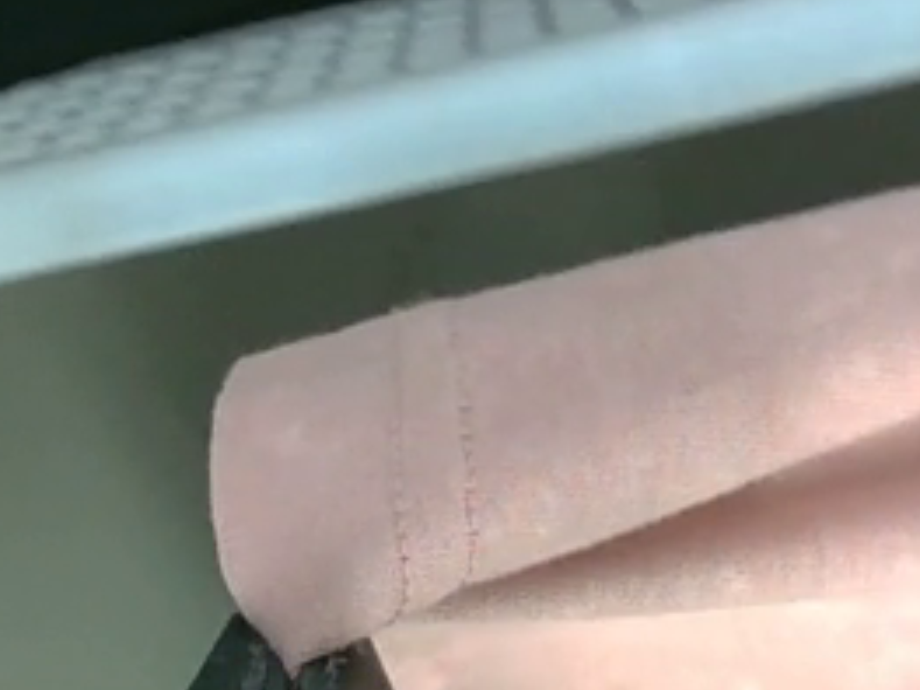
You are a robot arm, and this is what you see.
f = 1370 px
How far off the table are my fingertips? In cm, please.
14.4
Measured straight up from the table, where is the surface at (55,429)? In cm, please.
0.0
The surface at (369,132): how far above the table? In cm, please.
10.3
